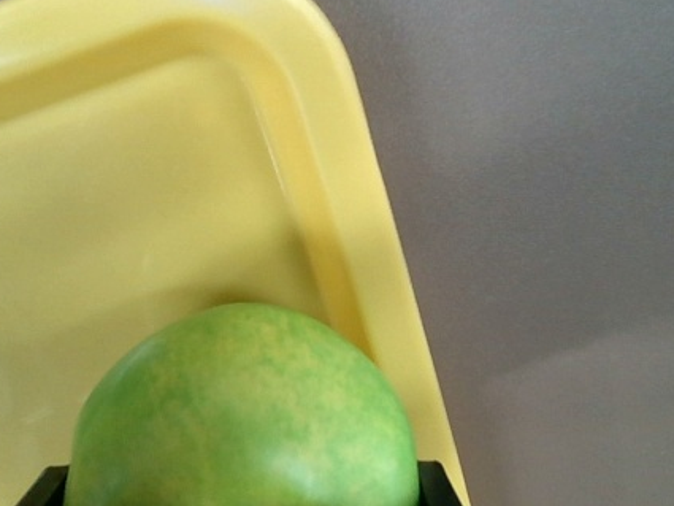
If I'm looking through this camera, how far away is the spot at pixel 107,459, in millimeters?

approximately 114 mm

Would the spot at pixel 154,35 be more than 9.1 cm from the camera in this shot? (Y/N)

Y

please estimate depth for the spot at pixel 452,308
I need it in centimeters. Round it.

approximately 19 cm

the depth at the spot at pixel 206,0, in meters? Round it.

approximately 0.12 m

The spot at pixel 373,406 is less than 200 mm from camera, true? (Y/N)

Y

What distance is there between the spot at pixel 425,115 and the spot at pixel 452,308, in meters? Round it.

approximately 0.06 m

